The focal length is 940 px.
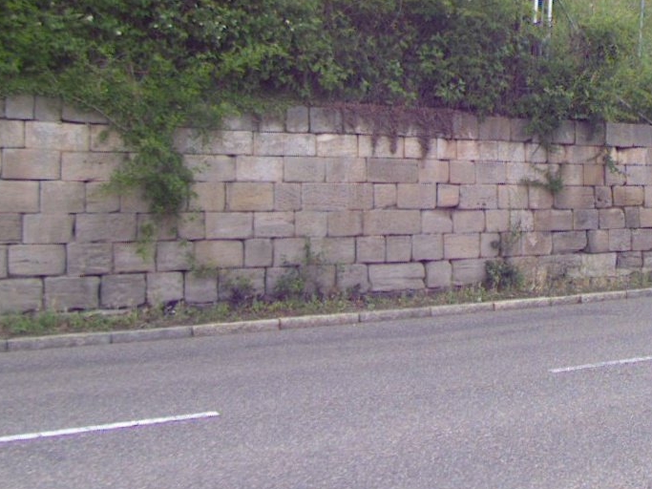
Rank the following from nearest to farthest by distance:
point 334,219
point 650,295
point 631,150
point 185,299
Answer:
point 185,299 < point 334,219 < point 650,295 < point 631,150

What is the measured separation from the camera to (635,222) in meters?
13.4

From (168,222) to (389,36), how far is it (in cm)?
343

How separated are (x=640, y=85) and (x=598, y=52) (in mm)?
1147

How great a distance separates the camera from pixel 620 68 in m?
12.6

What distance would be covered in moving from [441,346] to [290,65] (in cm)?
407

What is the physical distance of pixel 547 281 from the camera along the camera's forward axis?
1218 centimetres

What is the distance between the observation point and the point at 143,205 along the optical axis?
10069 millimetres

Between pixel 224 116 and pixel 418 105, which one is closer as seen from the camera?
pixel 224 116

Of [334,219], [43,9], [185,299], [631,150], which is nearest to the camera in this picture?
[43,9]

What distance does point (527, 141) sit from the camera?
40.4 feet

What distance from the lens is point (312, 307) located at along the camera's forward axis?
1047 cm

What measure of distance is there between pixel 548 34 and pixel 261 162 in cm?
448

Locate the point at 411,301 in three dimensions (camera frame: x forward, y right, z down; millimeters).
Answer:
(10982, 1022, 632)

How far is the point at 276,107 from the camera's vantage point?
10.6 meters

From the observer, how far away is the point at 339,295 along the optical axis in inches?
427

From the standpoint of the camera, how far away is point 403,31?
1154 centimetres

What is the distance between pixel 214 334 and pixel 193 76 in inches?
105

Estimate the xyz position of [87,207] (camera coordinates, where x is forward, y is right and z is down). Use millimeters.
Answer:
(9875, -2358, -371)

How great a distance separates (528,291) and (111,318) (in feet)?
16.8

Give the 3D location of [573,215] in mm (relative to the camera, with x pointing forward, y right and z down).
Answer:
(12747, 3441, -382)
